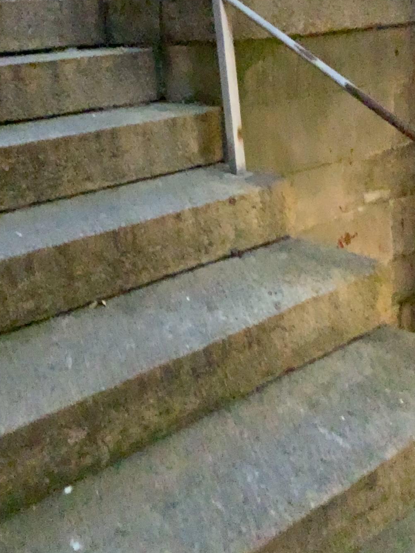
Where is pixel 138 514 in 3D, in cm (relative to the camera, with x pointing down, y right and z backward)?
(39, -11, -109)

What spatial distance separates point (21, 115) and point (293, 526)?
1.35 meters

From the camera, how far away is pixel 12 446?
3.51ft

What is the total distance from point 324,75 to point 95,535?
1.31 meters

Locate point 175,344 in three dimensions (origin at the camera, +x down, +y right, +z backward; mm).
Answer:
(134, -62, -1299)

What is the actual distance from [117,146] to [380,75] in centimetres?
110

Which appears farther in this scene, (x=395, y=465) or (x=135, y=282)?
(x=135, y=282)

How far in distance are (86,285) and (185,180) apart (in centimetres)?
54

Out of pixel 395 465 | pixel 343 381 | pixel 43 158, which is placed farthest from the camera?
pixel 43 158

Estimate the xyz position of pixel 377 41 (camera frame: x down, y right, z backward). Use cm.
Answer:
(-82, 59, -228)

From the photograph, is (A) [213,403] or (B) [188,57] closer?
(A) [213,403]

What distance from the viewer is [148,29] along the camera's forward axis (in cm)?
215

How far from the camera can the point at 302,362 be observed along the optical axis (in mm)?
1499

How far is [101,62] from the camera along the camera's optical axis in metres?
2.00

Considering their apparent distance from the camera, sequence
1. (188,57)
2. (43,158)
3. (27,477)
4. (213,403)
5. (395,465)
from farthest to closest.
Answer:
(188,57), (43,158), (213,403), (395,465), (27,477)

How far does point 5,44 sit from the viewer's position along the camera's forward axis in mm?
2107

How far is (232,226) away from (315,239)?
72 cm

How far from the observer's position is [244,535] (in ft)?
3.45

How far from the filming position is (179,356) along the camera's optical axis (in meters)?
1.27

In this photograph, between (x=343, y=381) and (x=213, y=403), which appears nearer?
(x=213, y=403)

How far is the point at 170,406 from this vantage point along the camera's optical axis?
1260 mm

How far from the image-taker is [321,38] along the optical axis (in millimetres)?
2138

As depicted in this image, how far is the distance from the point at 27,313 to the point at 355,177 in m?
1.44
